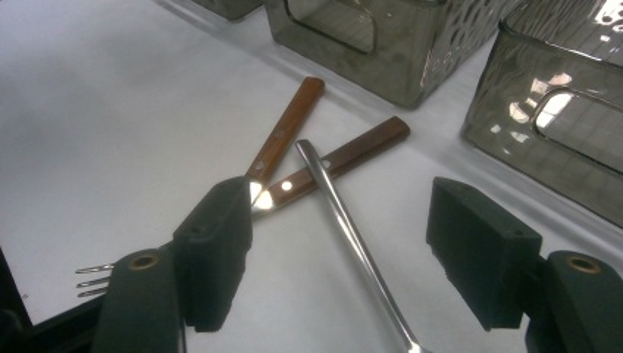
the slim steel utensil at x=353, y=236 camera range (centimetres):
17.4
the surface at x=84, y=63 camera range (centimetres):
29.6
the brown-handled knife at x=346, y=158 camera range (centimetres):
19.5
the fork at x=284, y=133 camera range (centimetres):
20.9
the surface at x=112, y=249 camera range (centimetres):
18.5
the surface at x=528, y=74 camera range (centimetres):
14.7
